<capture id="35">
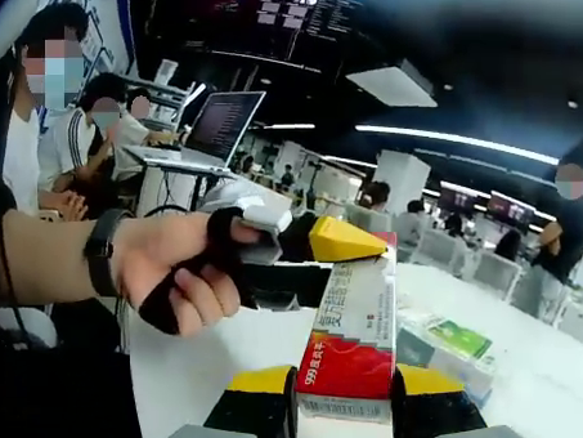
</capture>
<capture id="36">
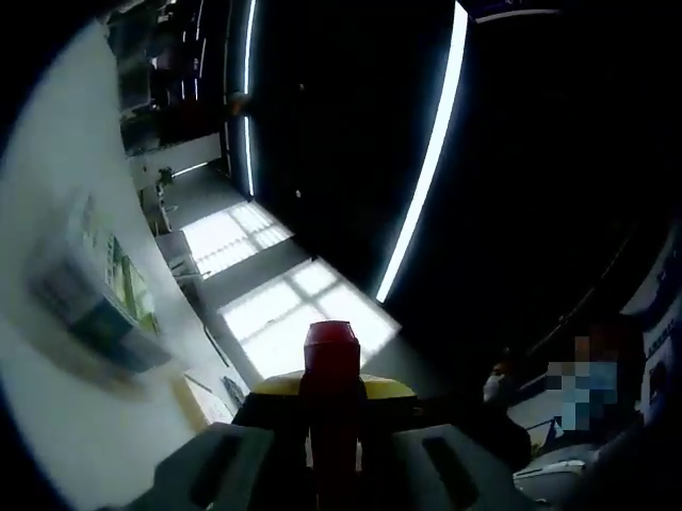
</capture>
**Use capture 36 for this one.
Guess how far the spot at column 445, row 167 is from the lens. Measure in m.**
1.816 metres.

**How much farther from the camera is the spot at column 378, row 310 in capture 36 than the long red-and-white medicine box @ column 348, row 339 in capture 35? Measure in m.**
3.018 metres.

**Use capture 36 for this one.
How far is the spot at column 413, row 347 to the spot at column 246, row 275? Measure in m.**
2.675 metres.

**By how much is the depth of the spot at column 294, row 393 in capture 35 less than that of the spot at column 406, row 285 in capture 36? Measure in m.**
2.834 metres.

